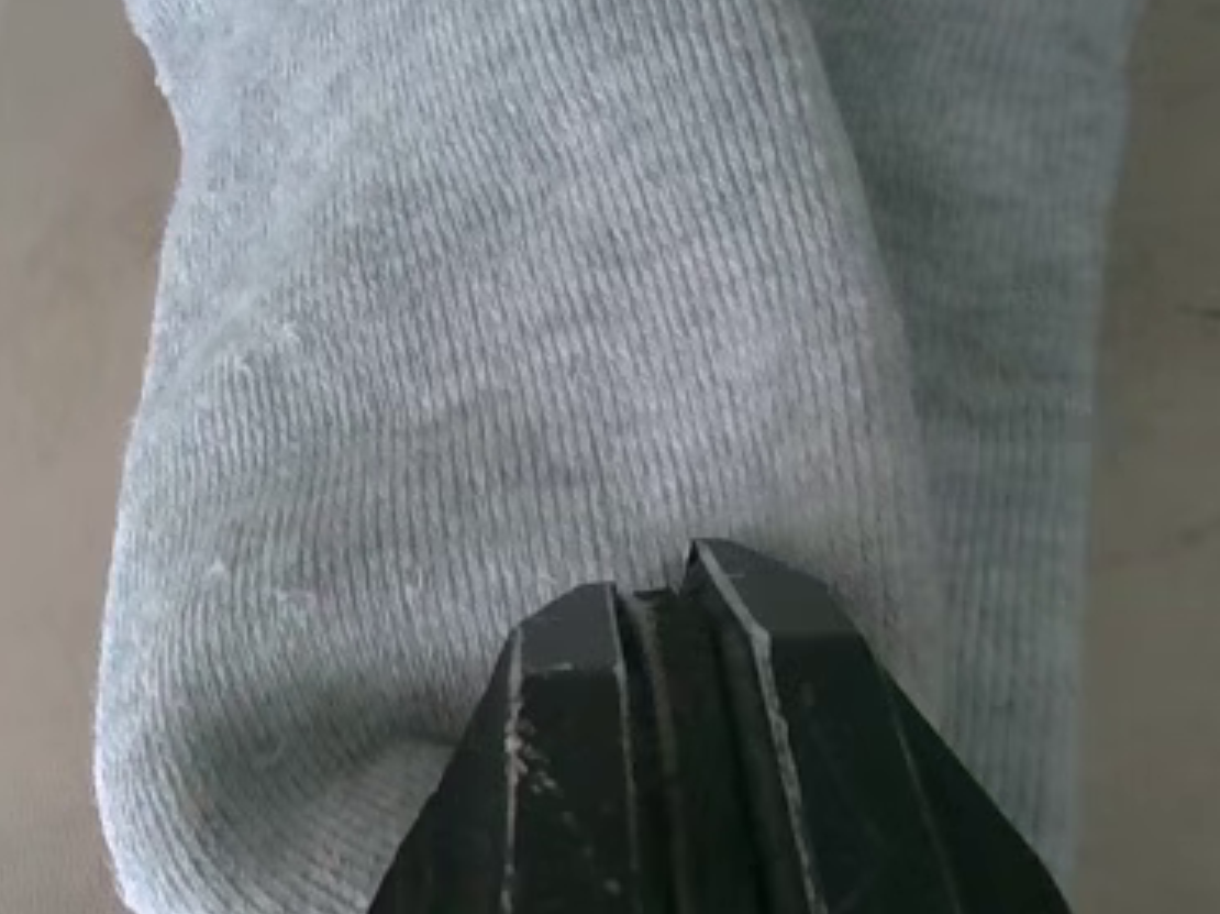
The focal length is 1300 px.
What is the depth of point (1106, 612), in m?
0.10
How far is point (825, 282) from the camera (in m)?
0.10
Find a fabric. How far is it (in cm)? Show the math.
Location: (651, 133)
Edge pixels: (120, 534), (1078, 580)
Span in the image = √((1078 − 120)² + (580 − 534)²) = 959 px
True span ≈ 8.0 cm
Distance = focal length × true span ÷ span in the image = 1300 × 8.0 ÷ 959 = 10.8 cm
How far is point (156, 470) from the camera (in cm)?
11.3
